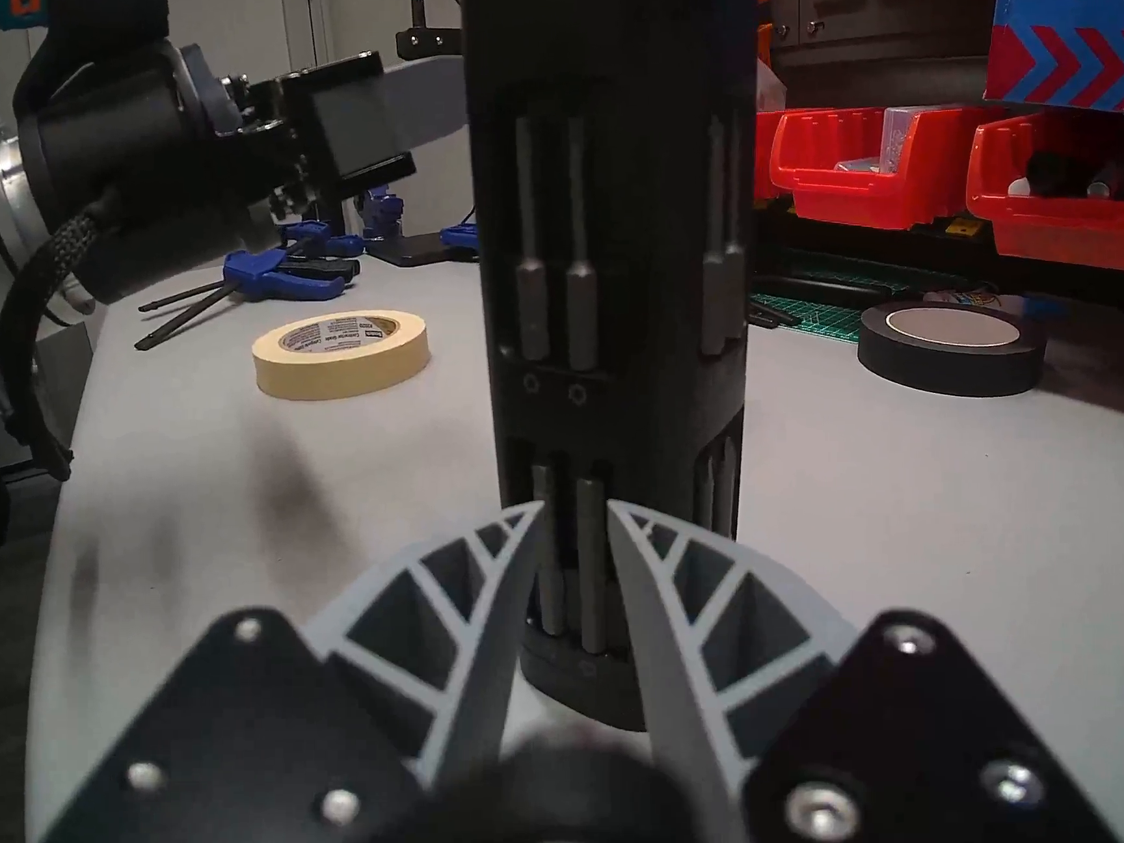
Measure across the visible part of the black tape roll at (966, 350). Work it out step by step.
Real size ≈ 10.5 cm
Edge pixels: (859, 338), (1043, 359)
Apparent size = √((1043 − 859)² + (359 − 338)²) = 185 px
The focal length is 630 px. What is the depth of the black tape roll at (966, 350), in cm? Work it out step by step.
Depth = focal length × real size / apparent size = 630 × 10.5 / 185 = 35.8 cm
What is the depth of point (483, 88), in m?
0.123
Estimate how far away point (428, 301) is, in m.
0.599
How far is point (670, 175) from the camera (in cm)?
11.5
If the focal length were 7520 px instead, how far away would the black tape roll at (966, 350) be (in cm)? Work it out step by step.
Depth = focal length × real size / apparent size = 7520 × 10.5 / 185 = 426.8 cm
